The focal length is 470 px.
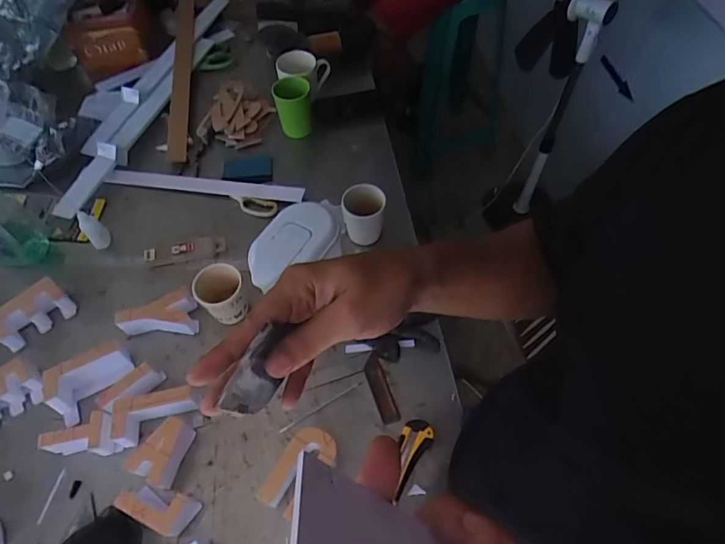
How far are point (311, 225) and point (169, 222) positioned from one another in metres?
0.439

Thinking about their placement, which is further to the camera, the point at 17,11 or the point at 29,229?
the point at 17,11

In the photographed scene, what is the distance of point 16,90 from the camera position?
1128 millimetres

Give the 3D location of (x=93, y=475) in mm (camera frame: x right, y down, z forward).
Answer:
(-382, 289, 662)

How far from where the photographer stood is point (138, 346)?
2.573ft

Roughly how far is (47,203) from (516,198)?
4.750 feet

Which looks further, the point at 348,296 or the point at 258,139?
the point at 258,139

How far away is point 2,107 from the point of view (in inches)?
42.55

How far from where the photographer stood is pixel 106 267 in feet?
2.844

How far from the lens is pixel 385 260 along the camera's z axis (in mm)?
314

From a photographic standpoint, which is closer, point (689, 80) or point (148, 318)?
point (148, 318)

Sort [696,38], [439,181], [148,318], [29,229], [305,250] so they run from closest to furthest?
[305,250] < [148,318] < [29,229] < [696,38] < [439,181]

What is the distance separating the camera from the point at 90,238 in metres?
0.877

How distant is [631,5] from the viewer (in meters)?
1.248

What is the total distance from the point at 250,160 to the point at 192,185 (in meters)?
0.135

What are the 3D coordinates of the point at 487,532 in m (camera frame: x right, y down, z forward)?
(0.045, 0.094, 0.169)

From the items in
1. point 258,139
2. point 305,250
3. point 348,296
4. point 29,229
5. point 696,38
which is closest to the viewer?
point 348,296

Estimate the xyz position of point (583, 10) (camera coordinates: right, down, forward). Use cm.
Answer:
(52.9, -62.7, 111.7)

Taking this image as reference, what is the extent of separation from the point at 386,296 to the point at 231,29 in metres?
1.311

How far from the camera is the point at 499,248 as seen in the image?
40.5cm

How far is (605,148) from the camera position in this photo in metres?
1.493

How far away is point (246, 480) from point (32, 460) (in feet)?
1.043

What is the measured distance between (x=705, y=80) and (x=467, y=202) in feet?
2.739
